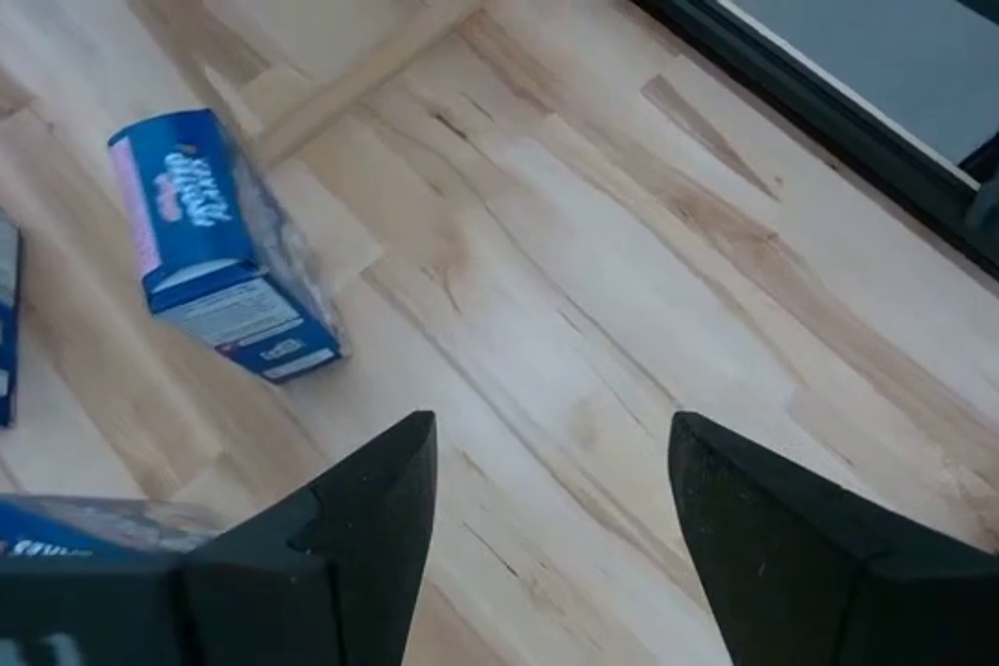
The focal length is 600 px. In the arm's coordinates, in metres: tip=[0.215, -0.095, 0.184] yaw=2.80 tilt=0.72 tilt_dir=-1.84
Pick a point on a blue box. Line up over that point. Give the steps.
Blue box: at (8, 526)
Spot straight below the gripper: (547, 515)
Offset right in the picture ≈ -0.162 m
Offset up in the picture ≈ -0.014 m
Picture right, in the arm's axes = (cos(yaw), sin(yaw)) = (cos(2.80), sin(2.80)) = (-0.942, 0.335)
Picture up, in the arm's axes = (-sin(yaw), cos(yaw)) = (-0.335, -0.942)
Move = offset right × picture right + offset up × picture up = -0.162 × (-0.942, 0.335) + (-0.014) × (-0.335, -0.942) = (0.157, -0.041) m
Goal = tip + move = (0.215, -0.095) + (0.157, -0.041) = (0.372, -0.136) m
Length of the move = √(0.157² + (-0.041)²) = 0.162 m
Lined up before moving (within 0.02 m)? 0.162 ≥ 0.02, so no
